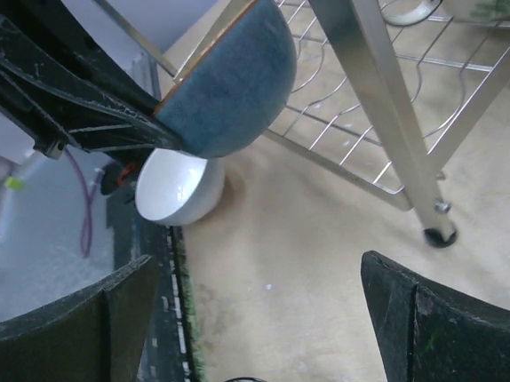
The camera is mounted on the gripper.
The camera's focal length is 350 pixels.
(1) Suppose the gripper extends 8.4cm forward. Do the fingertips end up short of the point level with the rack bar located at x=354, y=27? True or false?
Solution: False.
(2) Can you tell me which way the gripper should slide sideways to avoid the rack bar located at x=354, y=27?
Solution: Left.
